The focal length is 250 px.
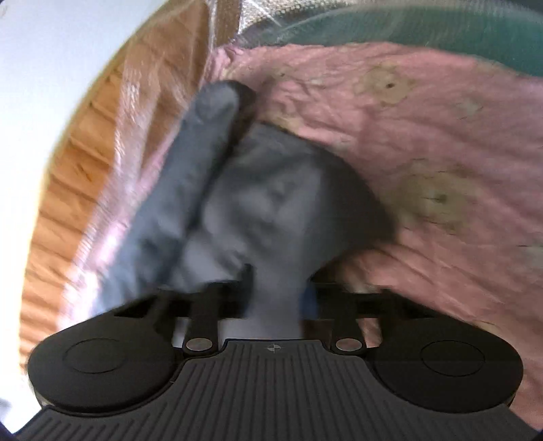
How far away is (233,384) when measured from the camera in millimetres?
47

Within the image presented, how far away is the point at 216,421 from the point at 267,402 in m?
0.011

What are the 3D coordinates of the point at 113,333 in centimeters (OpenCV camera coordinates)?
(-4.8, 3.0, 5.8)

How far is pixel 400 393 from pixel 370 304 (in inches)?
1.71

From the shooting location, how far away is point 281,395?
0.148 feet

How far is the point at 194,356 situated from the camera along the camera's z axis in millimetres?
57

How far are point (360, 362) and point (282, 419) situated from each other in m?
0.024

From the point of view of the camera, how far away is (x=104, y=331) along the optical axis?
5.8cm

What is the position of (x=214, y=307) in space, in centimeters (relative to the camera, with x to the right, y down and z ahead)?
(-2.0, 2.5, 7.9)

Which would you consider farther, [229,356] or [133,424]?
[229,356]

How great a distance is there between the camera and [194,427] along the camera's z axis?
3.5 centimetres

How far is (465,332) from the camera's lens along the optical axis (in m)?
0.056

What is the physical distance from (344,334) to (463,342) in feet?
0.120

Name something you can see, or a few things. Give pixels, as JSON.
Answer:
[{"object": "pink blanket", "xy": [423, 153]}]

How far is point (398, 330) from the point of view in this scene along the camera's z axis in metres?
0.063

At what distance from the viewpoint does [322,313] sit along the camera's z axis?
7.6 centimetres
